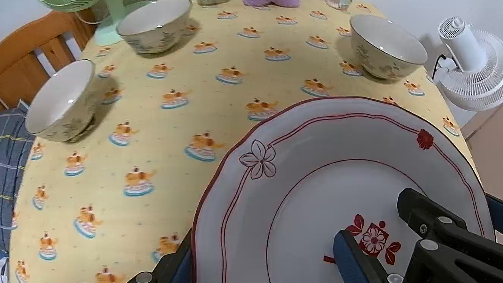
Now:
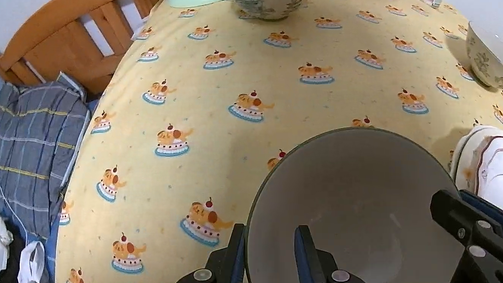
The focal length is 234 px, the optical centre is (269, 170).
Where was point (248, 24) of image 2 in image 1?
[141, 59]
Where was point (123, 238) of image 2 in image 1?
[46, 235]
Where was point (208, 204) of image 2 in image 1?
[90, 208]
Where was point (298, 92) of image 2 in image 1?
[158, 117]
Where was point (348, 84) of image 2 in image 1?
[201, 103]
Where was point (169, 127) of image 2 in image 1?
[75, 153]
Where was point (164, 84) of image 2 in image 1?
hidden
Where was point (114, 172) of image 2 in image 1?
[43, 188]
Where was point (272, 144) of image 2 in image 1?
[131, 162]
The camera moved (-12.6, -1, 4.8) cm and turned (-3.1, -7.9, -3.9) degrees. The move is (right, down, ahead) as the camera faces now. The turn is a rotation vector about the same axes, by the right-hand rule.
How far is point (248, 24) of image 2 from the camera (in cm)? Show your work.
Same point in image 1: (141, 59)
Lens distortion: too large to triangulate
Depth by eye ≈ 28.3 cm
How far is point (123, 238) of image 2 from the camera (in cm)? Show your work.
Same point in image 1: (46, 235)
Lens distortion: too large to triangulate
Depth by eye ≈ 17.6 cm
